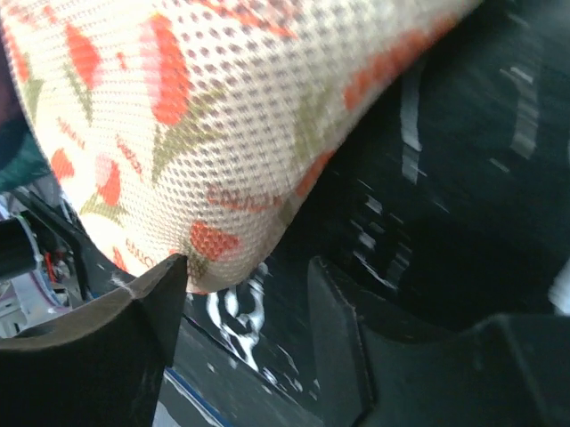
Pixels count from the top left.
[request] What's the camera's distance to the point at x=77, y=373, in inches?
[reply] 2.4
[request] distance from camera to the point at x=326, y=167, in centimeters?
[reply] 13.8
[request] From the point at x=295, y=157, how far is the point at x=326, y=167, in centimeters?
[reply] 3.6
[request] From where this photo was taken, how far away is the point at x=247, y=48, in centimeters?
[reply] 8.4
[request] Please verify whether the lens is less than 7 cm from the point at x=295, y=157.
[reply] No
